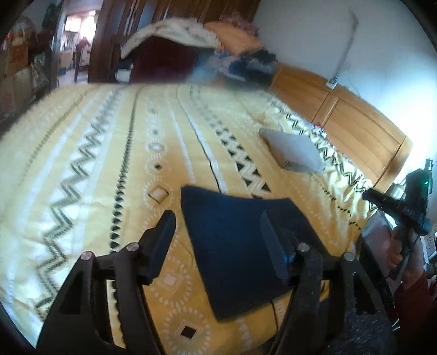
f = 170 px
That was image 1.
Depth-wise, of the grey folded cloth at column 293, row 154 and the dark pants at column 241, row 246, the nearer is the dark pants.
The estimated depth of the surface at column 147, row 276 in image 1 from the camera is 6 cm.
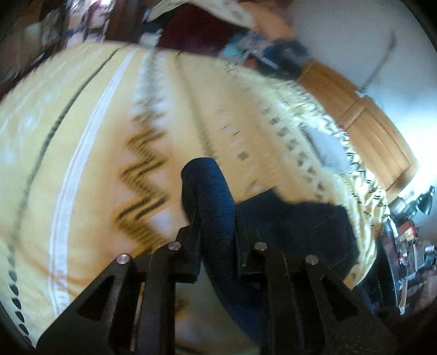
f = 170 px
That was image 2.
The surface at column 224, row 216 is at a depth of 11 cm.
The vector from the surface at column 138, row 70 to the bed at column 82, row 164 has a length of 44 cm.
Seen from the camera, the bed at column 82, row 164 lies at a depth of 19 cm.
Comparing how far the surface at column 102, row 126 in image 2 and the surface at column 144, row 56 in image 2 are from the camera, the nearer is the surface at column 102, row 126 in image 2.
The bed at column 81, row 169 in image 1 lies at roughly 31 cm from the camera.
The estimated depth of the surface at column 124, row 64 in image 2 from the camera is 45 cm.
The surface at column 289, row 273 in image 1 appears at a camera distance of 6 cm.
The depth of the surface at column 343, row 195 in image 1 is 53 cm.
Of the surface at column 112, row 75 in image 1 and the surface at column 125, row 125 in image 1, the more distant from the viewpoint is the surface at column 112, row 75 in image 1.
